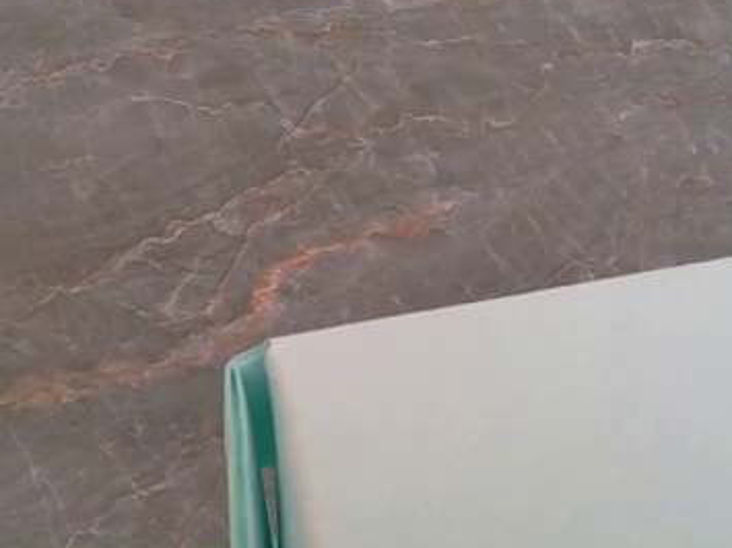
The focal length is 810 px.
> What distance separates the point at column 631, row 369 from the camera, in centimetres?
7.0 cm.
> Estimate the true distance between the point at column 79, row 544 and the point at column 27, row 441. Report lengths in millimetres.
32 mm.
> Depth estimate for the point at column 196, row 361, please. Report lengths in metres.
0.247 m.
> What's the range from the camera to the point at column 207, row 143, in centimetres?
28.0 cm.
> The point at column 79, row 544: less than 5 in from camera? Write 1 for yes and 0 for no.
0
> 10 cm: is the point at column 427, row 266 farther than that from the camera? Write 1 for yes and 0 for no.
1
